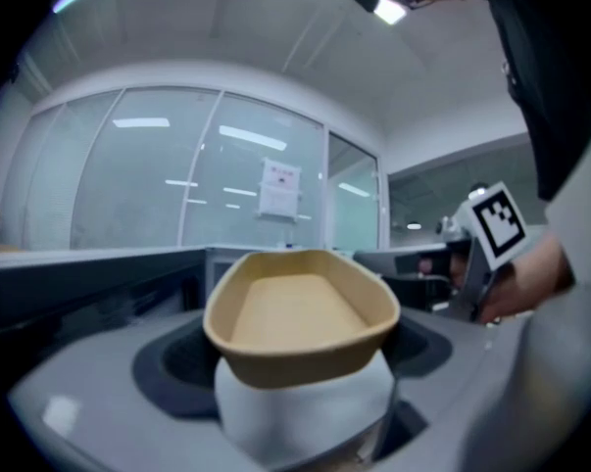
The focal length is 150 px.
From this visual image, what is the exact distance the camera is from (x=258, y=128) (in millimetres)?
1069

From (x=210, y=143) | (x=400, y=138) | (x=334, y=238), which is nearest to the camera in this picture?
(x=210, y=143)

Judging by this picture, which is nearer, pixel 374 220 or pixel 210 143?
pixel 210 143

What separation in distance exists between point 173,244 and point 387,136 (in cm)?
286.3

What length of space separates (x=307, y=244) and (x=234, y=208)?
62.3 cm

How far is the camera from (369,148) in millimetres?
1631

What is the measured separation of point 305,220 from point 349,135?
1239 mm

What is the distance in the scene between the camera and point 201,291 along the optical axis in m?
0.221

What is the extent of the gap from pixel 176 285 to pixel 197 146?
1.157m

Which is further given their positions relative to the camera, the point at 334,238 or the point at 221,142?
the point at 334,238

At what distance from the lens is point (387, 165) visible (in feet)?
5.766

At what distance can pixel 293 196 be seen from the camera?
1.171m

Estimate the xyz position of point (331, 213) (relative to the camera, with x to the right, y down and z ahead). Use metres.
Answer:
(0.346, -0.212, 1.381)

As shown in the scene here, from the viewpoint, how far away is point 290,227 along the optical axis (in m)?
1.153

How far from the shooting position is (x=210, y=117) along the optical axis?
90.1 centimetres

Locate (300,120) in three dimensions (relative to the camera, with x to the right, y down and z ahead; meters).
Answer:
(0.039, -1.136, 1.245)

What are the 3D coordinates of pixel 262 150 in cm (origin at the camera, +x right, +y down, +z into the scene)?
(-27.0, -68.6, 107.9)

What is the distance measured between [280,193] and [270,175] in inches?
6.36

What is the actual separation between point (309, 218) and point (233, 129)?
95.8 cm

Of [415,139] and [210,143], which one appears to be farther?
[415,139]

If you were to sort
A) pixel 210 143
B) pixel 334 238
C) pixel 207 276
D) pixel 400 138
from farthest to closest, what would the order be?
pixel 400 138 > pixel 334 238 > pixel 210 143 > pixel 207 276

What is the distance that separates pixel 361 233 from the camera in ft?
5.097

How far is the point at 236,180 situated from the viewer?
99.4cm
